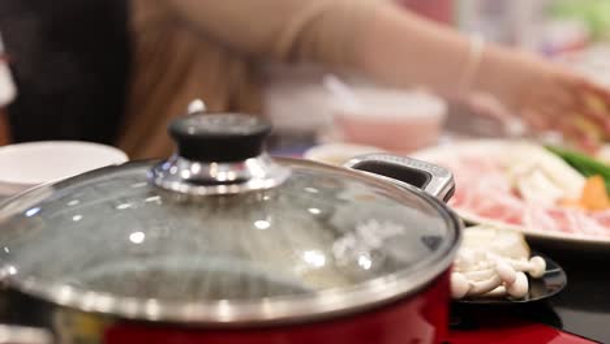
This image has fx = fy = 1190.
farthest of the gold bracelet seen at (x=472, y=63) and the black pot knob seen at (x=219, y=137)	the gold bracelet
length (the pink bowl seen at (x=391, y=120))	11 cm
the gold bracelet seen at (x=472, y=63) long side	7 cm
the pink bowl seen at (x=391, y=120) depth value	113 cm
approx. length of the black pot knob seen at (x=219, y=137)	5 cm
